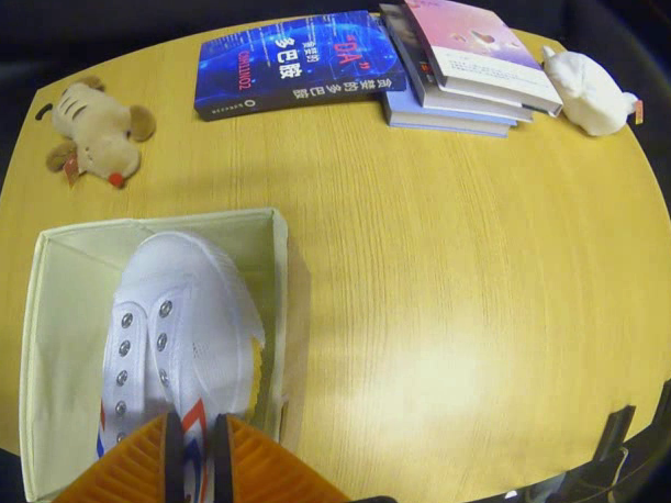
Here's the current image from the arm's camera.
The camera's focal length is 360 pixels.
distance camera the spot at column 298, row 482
around 3.4in
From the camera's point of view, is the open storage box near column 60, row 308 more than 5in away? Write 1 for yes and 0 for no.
1
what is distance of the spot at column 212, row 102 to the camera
around 15.9in
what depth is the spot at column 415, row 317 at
around 14.0in
